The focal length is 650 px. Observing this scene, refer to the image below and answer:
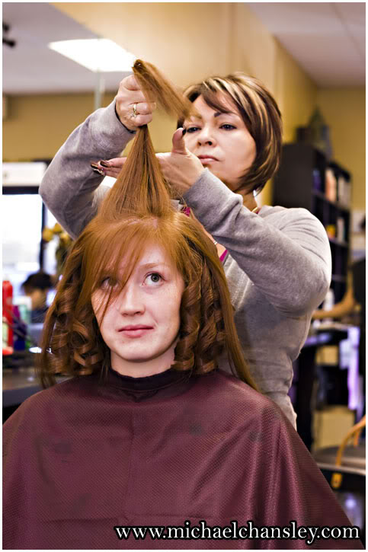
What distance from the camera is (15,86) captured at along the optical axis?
99.3 inches

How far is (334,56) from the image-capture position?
236 inches

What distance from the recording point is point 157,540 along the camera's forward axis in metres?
1.01

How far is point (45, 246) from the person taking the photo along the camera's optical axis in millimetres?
2705

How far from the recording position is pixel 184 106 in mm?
1039

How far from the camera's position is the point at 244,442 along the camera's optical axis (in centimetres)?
107

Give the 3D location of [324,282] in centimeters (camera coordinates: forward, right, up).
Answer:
(116, 25, -1)

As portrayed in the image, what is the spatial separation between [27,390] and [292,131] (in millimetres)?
4985

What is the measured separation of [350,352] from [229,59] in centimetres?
234

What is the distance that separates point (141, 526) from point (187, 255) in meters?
0.44

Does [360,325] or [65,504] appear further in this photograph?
[360,325]

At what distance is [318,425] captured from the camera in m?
5.08

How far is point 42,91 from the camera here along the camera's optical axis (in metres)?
2.62

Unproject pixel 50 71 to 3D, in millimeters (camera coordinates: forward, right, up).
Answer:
(2678, -546, 836)

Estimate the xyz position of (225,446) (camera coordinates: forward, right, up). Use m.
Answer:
(1.06, 0.07, -0.28)

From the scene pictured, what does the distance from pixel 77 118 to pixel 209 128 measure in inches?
62.2

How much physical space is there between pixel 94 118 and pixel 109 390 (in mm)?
475

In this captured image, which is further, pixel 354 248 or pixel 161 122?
pixel 354 248

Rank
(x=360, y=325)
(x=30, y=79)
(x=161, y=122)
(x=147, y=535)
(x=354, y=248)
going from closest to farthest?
1. (x=147, y=535)
2. (x=161, y=122)
3. (x=30, y=79)
4. (x=360, y=325)
5. (x=354, y=248)

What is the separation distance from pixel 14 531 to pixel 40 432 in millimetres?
165

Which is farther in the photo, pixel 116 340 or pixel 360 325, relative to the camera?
pixel 360 325

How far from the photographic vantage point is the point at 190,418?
43.7 inches

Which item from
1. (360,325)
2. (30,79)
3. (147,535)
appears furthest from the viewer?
(360,325)
